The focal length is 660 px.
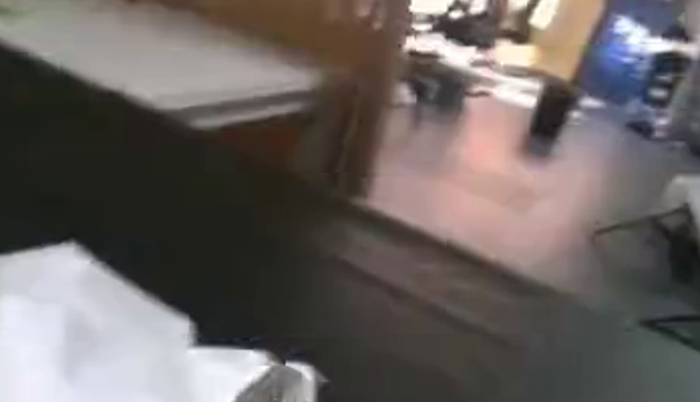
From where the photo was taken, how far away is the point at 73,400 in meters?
0.244

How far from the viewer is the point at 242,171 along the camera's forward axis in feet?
2.000

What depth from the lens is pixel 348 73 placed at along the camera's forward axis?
3.971 feet

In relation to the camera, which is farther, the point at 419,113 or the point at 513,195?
the point at 419,113

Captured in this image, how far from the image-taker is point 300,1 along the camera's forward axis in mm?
1330

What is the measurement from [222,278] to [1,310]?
0.163m

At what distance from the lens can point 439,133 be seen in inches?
178.02

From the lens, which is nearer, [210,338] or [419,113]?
[210,338]

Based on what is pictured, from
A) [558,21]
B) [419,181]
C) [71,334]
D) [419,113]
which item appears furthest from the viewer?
[558,21]

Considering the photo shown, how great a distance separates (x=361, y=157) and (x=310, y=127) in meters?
0.141

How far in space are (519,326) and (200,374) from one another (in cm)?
26.7

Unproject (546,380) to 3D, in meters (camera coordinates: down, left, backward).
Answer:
(0.112, -0.120, -0.415)

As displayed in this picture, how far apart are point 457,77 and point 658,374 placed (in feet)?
17.758

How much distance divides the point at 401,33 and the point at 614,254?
2.546 meters

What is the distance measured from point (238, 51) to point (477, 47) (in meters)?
5.518

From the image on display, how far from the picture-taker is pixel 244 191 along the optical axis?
1.859 ft

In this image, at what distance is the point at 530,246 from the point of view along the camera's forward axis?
10.062ft

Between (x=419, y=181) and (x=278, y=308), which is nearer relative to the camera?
(x=278, y=308)

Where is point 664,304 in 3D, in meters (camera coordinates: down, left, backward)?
(0.428, -1.267, -2.823)

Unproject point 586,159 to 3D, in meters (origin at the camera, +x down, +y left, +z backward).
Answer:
(-0.272, -1.619, -4.861)

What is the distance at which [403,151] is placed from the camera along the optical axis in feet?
12.917

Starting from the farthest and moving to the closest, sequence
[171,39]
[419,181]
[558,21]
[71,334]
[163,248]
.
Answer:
[558,21] → [419,181] → [171,39] → [163,248] → [71,334]

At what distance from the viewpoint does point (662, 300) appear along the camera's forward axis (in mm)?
2864
